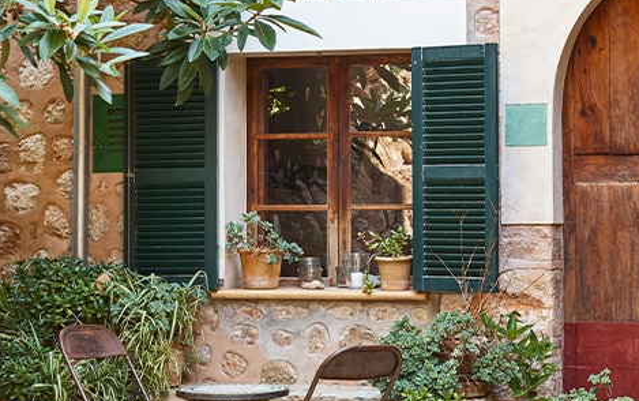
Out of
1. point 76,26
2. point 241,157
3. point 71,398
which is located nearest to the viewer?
point 76,26

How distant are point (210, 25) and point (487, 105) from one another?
1.45 meters

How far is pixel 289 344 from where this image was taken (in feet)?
23.3

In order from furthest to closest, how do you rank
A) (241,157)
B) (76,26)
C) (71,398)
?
1. (241,157)
2. (71,398)
3. (76,26)

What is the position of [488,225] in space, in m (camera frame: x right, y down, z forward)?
(0.86, 0.13, 6.81)

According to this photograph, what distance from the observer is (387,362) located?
5.73 meters

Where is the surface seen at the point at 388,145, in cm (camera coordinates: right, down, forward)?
(38, -30, 730)

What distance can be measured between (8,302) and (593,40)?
3300 mm

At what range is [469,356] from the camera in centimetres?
654

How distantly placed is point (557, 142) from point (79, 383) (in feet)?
8.82

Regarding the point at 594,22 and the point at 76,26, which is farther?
the point at 594,22

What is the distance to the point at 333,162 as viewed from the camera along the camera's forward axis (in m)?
7.34

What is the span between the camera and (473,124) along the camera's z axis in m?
6.83

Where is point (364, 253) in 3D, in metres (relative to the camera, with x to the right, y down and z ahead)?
(0.24, 0.29, 7.29)

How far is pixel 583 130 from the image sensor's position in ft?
22.8

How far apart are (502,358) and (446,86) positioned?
1.42 m

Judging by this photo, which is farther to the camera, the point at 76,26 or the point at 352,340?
the point at 352,340

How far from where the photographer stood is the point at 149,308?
22.7ft

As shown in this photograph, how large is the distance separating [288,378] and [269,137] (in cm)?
134

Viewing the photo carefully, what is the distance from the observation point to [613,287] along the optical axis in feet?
22.7

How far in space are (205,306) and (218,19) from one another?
5.34 ft

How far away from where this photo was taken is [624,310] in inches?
271

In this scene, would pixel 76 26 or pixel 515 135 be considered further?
pixel 515 135
